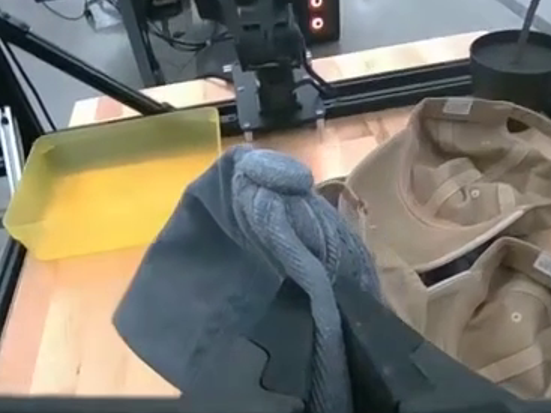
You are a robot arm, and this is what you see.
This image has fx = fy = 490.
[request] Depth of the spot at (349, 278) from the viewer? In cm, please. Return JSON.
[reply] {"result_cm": 10.2}
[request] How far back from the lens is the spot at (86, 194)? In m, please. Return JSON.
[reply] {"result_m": 0.667}
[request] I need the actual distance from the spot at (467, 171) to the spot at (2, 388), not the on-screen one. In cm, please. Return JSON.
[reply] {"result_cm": 53.9}
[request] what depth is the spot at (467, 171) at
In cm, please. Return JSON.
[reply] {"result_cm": 55.7}
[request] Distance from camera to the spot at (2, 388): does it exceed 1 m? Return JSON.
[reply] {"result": false}
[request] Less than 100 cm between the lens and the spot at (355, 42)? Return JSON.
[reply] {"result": false}
